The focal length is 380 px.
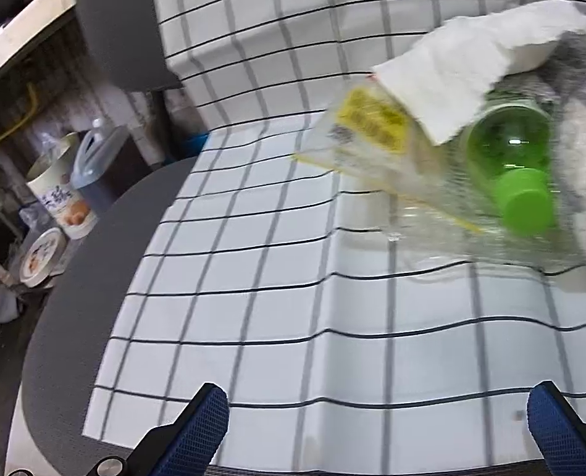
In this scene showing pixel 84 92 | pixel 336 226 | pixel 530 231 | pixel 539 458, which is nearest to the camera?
pixel 539 458

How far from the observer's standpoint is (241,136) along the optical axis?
16.25 inches

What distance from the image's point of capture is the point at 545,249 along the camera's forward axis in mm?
184

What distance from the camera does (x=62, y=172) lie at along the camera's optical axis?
37.06 inches

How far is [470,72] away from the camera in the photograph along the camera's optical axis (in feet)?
0.666

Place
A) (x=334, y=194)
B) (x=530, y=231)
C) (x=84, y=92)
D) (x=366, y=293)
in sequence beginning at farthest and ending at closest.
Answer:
(x=84, y=92) > (x=334, y=194) > (x=366, y=293) > (x=530, y=231)

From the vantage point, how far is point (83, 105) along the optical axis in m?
1.011

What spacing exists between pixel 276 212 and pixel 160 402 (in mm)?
164

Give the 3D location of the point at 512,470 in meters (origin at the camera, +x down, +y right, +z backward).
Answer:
(0.097, 0.088, -0.117)

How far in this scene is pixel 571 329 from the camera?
0.492ft

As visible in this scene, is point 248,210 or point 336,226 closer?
point 336,226

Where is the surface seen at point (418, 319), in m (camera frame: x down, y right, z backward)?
(0.042, 0.065, -0.187)

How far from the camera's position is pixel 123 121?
1.051m

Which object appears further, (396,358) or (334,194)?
(334,194)

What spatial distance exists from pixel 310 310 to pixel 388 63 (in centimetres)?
22.0

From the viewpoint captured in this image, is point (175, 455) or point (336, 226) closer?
point (175, 455)

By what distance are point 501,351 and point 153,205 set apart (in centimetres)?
33.3

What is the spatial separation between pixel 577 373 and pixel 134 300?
0.298 metres

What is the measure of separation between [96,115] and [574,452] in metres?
1.272

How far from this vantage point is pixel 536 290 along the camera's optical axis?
17.2 cm

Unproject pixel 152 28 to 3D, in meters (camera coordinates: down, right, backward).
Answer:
(-0.213, -0.154, -0.330)

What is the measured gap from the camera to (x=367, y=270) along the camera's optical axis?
0.224m

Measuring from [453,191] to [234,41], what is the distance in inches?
9.86
